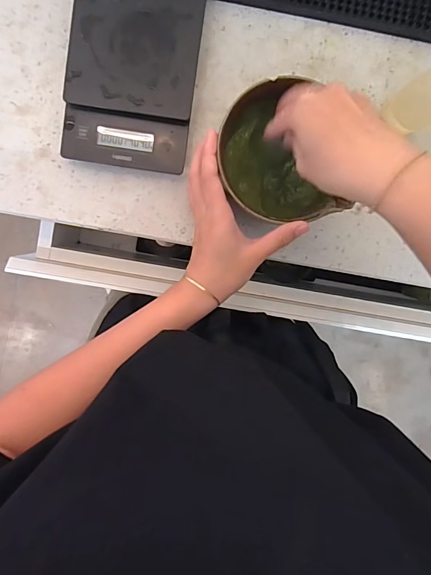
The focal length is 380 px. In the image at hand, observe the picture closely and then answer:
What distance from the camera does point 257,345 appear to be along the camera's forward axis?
363 mm

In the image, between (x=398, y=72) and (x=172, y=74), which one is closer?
(x=172, y=74)

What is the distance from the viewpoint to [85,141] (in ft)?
1.168

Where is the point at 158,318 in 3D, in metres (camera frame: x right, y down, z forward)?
(-0.049, 0.026, 0.331)

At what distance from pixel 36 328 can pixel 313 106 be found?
112.3cm

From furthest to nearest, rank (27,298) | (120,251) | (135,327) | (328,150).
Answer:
(27,298), (120,251), (135,327), (328,150)

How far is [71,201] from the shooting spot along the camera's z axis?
0.377 m

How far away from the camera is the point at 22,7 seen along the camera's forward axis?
13.53 inches

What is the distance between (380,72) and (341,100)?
0.183 m

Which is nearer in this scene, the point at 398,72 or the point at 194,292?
the point at 194,292

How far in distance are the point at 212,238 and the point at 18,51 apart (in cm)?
27.1

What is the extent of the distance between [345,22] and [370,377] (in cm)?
109.8

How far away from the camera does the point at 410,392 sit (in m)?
1.328

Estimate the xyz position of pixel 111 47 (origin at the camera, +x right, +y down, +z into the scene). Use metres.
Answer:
(-0.097, -0.223, 0.334)

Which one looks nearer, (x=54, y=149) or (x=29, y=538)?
(x=29, y=538)

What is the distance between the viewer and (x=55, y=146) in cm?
36.9

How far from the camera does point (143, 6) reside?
0.331 metres

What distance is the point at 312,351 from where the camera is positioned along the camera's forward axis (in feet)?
1.434

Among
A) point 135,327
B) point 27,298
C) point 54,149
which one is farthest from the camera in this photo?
point 27,298

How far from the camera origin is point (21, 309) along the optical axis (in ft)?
3.777

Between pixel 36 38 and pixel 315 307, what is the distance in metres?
0.438

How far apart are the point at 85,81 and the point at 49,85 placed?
0.166ft

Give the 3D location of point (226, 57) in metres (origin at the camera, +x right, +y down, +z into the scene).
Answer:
(0.011, -0.233, 0.371)
